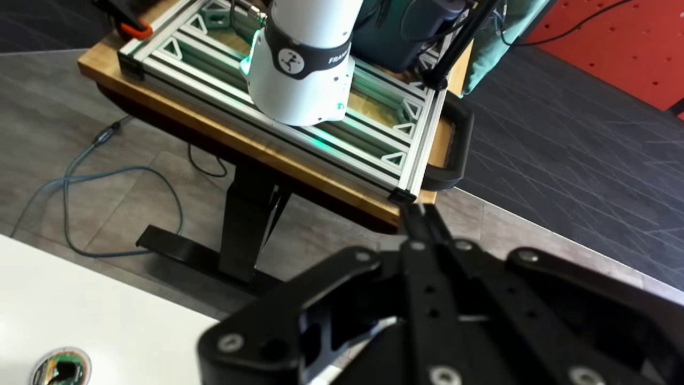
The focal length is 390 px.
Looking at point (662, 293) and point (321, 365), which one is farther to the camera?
point (662, 293)

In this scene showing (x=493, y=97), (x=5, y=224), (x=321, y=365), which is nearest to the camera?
(x=321, y=365)

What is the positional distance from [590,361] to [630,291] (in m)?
0.045

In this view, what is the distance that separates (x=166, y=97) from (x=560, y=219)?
6.696 feet

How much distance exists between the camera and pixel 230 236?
95.7cm

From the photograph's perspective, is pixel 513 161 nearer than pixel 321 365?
No

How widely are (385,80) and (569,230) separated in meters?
1.737

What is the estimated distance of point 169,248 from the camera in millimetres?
1204

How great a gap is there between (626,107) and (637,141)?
1.152 feet

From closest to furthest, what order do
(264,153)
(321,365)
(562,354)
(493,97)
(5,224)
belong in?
(562,354) → (321,365) → (264,153) → (5,224) → (493,97)

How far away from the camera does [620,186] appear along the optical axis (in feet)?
7.783

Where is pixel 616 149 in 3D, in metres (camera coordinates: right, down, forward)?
(1.783, -0.291, 2.573)

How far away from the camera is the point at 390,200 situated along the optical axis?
2.110 ft

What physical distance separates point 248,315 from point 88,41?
1968 millimetres

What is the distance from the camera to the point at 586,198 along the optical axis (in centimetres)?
221.5

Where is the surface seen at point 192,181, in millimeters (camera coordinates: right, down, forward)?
(-574, -46, 1475)

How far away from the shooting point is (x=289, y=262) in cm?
143.9

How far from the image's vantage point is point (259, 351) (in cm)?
8.5

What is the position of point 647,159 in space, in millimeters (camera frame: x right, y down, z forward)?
(2030, -233, 2631)

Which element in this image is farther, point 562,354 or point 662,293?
point 662,293

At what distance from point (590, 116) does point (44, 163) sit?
3.039m

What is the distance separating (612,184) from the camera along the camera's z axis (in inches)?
92.80

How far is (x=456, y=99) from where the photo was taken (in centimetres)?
79.1
